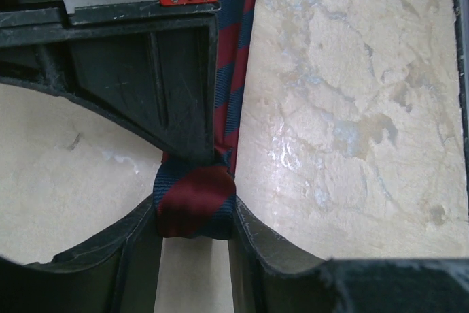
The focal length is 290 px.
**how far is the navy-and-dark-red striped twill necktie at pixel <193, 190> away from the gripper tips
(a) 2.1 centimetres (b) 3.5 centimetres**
a

